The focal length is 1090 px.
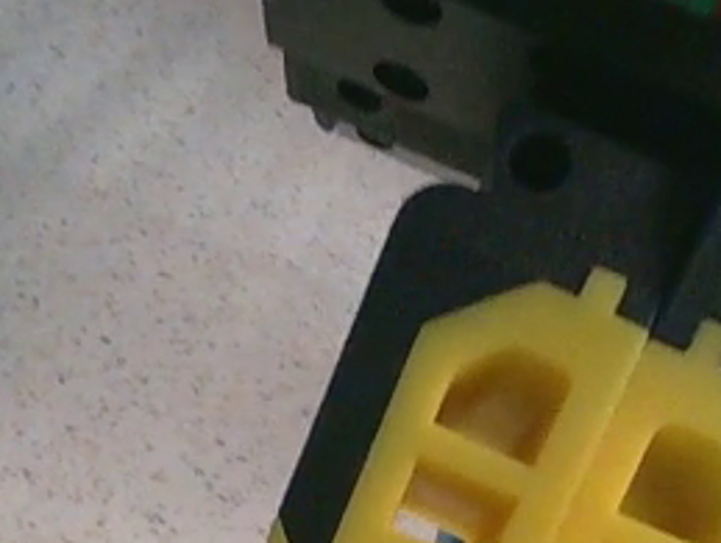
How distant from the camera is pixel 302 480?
102 millimetres

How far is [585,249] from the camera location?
3.99 inches

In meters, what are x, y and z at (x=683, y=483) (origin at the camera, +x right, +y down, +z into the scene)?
(0.032, 0.021, 0.104)

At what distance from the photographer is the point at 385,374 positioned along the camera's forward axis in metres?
0.102

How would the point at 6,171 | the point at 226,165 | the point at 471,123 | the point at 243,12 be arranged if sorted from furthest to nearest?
the point at 243,12 → the point at 226,165 → the point at 6,171 → the point at 471,123

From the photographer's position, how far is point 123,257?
0.448 m

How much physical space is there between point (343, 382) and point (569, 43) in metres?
0.038

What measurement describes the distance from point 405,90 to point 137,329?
318 millimetres

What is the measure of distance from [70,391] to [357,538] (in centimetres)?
30.5

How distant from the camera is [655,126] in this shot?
10.5cm

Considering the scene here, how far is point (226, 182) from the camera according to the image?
522 mm

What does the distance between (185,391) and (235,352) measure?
36 millimetres

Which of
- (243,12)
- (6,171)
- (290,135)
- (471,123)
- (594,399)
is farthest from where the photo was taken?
(243,12)

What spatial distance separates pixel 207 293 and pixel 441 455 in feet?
1.206

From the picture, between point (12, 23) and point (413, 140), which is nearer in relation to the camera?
point (413, 140)

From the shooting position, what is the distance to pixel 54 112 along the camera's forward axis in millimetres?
488

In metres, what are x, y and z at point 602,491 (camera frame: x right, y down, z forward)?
(0.023, 0.020, 0.099)

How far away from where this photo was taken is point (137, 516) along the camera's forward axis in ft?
1.201

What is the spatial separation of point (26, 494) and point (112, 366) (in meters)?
0.070

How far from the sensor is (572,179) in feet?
0.338

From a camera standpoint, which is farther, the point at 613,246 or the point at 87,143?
the point at 87,143

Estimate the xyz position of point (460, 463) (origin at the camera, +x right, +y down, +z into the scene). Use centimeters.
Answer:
(0.9, 1.8, 10.0)
